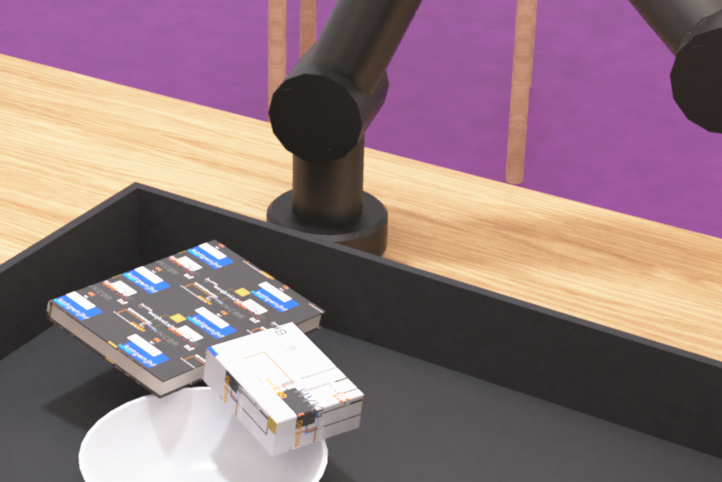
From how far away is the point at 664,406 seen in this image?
1443mm

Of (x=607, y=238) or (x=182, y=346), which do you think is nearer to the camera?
(x=182, y=346)

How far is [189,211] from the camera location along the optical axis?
1.607 metres

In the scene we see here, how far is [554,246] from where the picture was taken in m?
1.717

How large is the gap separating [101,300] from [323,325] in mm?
198

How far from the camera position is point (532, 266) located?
168.6cm

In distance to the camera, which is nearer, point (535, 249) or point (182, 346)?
point (182, 346)

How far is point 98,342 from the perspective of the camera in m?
1.428

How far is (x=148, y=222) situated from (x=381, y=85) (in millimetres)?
218

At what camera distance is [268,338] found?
1.400 m

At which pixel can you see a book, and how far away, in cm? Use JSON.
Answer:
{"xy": [178, 314], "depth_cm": 146.9}

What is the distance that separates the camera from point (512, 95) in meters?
3.150

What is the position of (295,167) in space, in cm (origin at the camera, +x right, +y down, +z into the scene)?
(-5.3, -6.0, 165.9)

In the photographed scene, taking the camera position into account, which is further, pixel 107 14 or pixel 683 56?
pixel 107 14

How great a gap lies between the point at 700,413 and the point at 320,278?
1.031 feet

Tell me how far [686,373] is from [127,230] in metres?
0.474

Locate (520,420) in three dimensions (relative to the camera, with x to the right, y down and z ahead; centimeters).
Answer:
(11.5, 13.0, 147.2)

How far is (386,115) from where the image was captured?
11.260 ft
